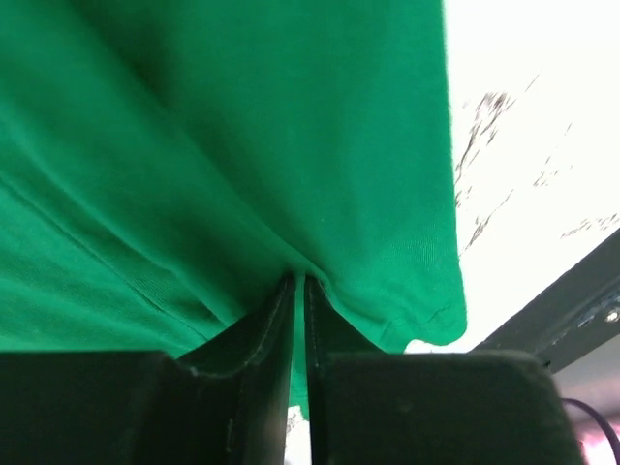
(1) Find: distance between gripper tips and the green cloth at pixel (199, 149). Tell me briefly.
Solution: I estimate 6.7 cm.
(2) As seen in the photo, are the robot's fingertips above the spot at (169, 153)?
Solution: No.
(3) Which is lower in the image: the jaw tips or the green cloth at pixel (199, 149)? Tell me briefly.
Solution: In the image, the jaw tips appear lower than the green cloth at pixel (199, 149).
